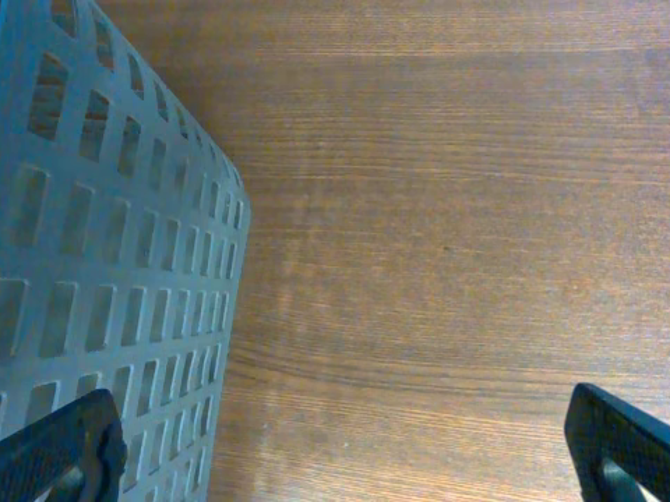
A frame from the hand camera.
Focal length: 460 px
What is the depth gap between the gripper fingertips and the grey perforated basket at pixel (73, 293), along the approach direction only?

About 0.07 m along the axis.

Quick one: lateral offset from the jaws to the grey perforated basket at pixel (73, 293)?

It's 0.10 m left.

